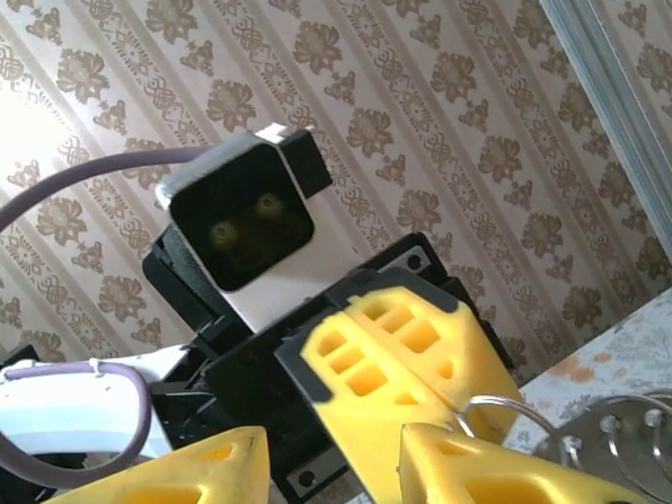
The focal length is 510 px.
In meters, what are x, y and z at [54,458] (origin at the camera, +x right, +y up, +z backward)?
(-0.198, -0.146, -0.354)

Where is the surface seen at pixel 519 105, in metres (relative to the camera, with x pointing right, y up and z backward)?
(0.264, 0.211, -0.742)

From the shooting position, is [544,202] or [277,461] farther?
[544,202]

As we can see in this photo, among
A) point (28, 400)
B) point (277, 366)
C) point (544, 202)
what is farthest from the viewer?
point (544, 202)

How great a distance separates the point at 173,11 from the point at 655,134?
2.261ft

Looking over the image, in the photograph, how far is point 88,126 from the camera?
0.678 metres

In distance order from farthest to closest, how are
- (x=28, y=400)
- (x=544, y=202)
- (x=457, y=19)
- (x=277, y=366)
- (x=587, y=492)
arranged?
(x=544, y=202)
(x=457, y=19)
(x=28, y=400)
(x=277, y=366)
(x=587, y=492)

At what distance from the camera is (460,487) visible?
6.7cm

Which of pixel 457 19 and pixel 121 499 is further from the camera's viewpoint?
pixel 457 19

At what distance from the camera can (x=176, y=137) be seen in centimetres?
69.6

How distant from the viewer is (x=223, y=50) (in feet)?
2.238

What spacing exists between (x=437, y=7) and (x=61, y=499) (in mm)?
759

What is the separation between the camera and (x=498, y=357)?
0.138 m

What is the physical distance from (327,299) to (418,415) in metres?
0.074

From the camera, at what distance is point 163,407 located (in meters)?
0.298

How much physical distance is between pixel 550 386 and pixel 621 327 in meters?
0.136

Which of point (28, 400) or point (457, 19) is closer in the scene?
point (28, 400)

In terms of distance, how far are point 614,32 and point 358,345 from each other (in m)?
0.725

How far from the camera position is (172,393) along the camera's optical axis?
0.982 feet

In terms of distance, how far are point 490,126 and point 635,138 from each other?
0.212 m

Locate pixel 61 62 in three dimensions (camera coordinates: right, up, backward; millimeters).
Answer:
(-359, 248, -658)

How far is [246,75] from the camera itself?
0.692 metres

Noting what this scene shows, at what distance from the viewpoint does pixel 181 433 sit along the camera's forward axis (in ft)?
0.968
